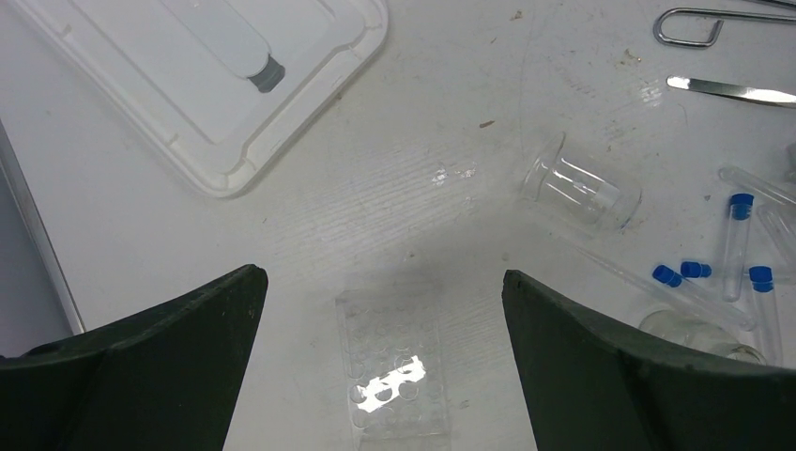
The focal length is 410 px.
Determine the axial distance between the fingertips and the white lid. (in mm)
250
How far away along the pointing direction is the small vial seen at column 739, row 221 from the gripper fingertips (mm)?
129
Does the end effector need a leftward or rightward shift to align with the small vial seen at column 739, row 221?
right
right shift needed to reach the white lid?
No.
